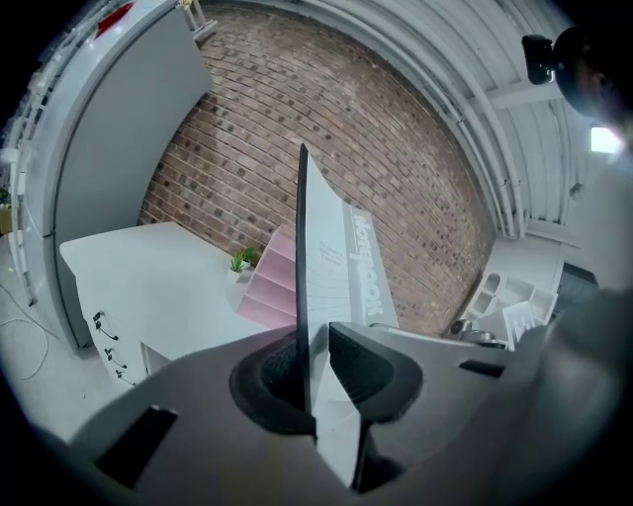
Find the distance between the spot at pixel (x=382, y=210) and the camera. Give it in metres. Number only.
0.852
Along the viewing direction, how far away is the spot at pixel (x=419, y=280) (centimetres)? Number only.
109.3
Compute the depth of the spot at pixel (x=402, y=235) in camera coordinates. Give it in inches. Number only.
36.7
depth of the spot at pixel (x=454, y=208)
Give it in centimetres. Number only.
100.5
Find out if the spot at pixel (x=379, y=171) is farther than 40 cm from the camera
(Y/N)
Y.
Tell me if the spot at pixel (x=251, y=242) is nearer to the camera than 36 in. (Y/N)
Y.
